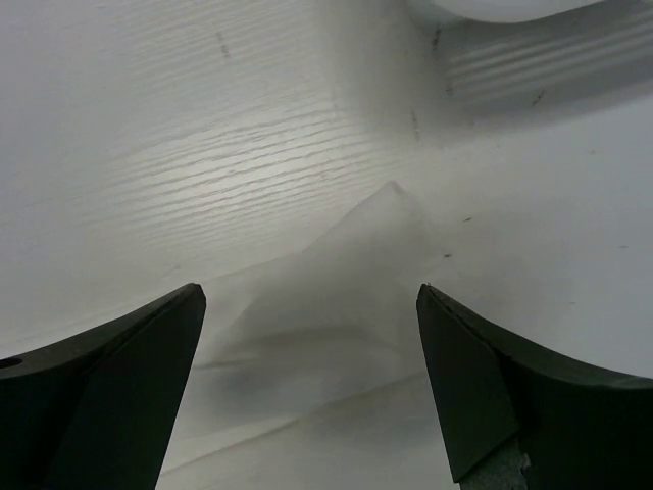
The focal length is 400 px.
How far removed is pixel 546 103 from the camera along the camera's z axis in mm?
202

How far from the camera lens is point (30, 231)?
7.99 inches

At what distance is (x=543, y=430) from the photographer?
0.215 feet

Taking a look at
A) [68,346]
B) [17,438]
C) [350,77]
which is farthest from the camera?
[350,77]

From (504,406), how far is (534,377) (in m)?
0.013

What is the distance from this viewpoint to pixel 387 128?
0.202 meters

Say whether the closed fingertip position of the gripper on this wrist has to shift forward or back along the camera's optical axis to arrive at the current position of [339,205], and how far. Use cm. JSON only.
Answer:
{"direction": "forward", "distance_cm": 5.5}

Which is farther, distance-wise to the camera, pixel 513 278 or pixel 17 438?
pixel 513 278

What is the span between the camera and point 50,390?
0.222 ft

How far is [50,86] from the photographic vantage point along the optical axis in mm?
197

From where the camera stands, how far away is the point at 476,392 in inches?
3.69

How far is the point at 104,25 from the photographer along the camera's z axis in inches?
7.66

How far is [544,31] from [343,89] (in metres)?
0.105

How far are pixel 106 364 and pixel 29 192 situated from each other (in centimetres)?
16.5

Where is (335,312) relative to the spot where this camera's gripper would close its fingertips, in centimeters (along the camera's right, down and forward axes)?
(1.1, 1.6, 6.0)

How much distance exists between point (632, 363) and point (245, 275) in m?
0.214

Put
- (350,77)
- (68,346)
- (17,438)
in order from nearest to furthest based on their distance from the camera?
(17,438), (68,346), (350,77)

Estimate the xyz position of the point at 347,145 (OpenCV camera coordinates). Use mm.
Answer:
(10, -53, 202)

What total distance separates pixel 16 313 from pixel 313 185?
0.169 meters

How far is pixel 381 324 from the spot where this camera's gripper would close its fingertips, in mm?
74

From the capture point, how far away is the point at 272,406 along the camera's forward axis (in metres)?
0.214

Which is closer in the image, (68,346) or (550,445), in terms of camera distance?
(550,445)

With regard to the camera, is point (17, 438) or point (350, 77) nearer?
point (17, 438)

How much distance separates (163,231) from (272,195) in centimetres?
5.9

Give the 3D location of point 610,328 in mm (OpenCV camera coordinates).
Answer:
(153, 42, 213)

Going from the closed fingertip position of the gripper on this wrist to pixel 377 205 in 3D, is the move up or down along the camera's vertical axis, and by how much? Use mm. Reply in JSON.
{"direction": "up", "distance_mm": 40}

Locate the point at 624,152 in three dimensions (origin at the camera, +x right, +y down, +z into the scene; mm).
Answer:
(155, -51, 205)
